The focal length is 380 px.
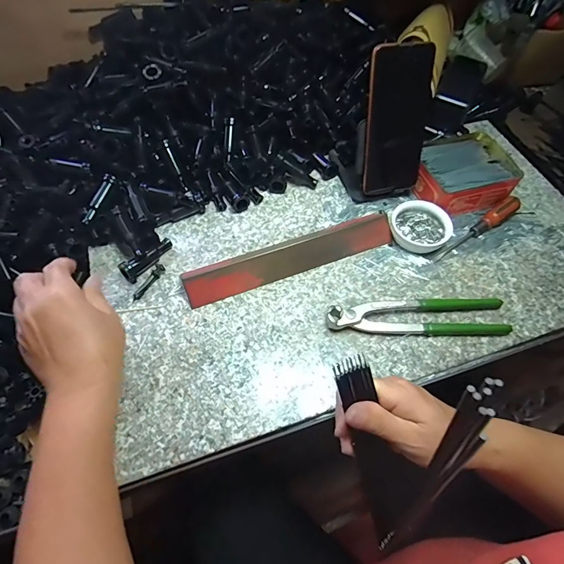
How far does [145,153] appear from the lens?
1.592 feet

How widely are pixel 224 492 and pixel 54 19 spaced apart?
0.703 meters

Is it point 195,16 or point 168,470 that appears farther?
point 195,16

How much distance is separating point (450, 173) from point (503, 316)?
0.663 ft

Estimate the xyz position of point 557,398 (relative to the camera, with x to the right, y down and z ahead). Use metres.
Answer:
(0.621, 0.261, 0.846)

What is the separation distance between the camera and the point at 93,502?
24.5cm

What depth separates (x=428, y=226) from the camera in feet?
1.598

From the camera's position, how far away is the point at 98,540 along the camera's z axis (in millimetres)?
239

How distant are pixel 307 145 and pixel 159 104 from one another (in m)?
0.210

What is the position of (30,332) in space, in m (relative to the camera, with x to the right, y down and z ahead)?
(-0.197, 0.040, 0.294)

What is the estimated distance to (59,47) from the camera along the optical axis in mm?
569

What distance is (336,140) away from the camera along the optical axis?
55.7cm

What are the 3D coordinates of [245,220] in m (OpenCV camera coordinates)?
(-0.049, -0.082, 0.497)

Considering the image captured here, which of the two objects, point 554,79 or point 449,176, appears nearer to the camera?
point 449,176

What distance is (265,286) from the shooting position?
1.444ft

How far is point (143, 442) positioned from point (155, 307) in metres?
0.142

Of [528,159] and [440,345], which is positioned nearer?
[440,345]

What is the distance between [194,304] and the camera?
0.421m

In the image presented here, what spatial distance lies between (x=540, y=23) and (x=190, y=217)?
0.646 m

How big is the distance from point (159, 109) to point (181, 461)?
42.6 centimetres

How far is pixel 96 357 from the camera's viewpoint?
291mm

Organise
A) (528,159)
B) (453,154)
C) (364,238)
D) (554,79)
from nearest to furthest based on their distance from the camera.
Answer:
1. (364,238)
2. (453,154)
3. (528,159)
4. (554,79)

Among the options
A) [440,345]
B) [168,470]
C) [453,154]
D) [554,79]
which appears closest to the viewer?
[168,470]
